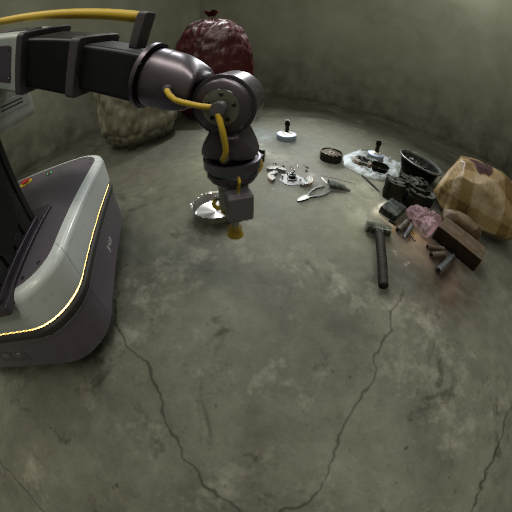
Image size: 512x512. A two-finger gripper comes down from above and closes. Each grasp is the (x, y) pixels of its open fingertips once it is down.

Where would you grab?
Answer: [[370, 250], [388, 252]]

